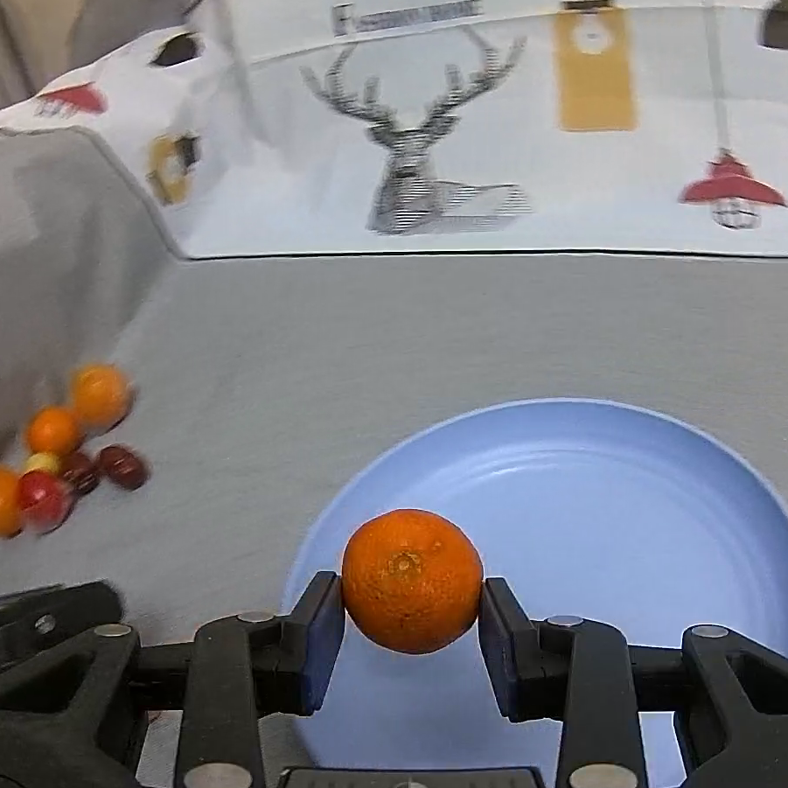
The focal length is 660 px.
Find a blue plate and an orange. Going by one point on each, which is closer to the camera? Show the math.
Blue plate: at (724, 463), depth ≈ 24.7 cm
Orange: at (411, 581), depth ≈ 13.2 cm
Depths: 13.2 < 24.7
Closer to the camera: orange
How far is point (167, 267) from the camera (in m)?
0.48
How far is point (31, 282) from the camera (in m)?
0.36
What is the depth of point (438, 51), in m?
0.48
